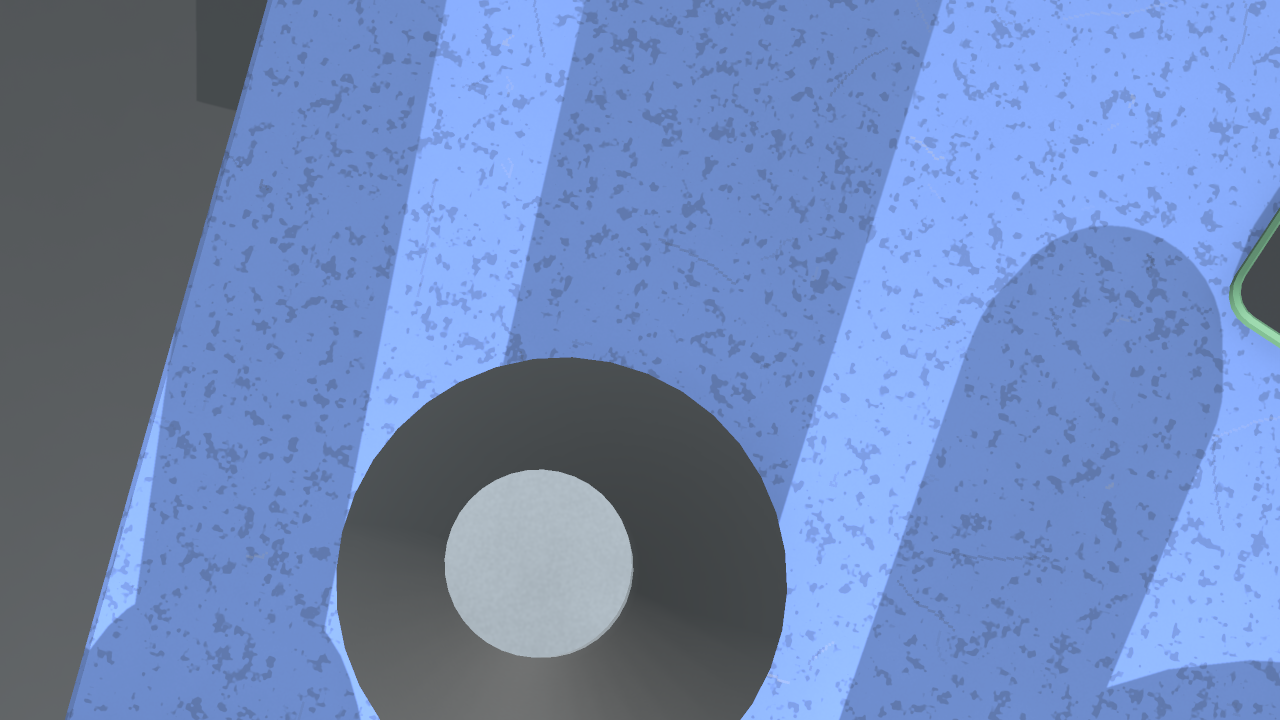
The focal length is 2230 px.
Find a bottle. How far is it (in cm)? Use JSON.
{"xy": [561, 555], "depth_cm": 35.7}
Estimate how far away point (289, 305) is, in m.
0.678
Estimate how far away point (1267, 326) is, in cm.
66.6
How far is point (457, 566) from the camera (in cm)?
35.7
